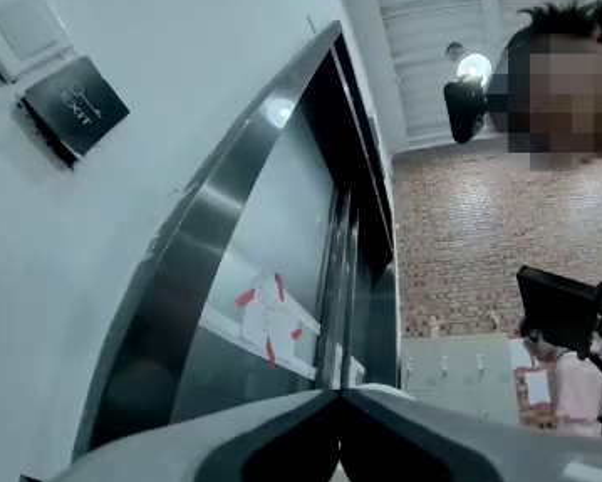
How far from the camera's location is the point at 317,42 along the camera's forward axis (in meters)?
0.931

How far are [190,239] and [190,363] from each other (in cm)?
35.0

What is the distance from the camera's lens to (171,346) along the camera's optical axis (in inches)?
9.21

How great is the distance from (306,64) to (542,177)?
4.186 meters

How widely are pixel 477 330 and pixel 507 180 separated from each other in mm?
2526

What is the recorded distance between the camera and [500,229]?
8.610 feet

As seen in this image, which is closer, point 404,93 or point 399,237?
point 399,237

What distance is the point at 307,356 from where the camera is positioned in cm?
95.6

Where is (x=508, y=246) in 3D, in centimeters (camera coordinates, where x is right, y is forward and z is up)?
(247.7, 243.1, -0.1)

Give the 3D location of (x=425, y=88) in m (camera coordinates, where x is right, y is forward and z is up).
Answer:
(2.104, 3.897, 2.811)

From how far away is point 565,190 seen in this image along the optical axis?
97.47 inches

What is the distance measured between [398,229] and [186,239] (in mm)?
3398

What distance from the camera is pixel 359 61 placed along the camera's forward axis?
3.329 meters

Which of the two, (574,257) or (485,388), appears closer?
(485,388)

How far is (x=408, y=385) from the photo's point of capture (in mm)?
1695

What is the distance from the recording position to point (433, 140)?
438.9 cm

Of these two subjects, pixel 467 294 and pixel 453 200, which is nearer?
pixel 467 294

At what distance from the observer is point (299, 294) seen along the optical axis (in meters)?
0.996

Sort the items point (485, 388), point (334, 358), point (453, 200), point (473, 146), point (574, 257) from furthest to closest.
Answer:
point (473, 146) → point (453, 200) → point (574, 257) → point (485, 388) → point (334, 358)

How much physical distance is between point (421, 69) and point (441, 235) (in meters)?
3.027

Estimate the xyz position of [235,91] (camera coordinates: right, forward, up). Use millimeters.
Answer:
(-135, 477, 297)

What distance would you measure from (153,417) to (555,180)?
477.5cm

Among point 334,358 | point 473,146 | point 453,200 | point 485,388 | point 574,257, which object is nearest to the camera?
point 334,358
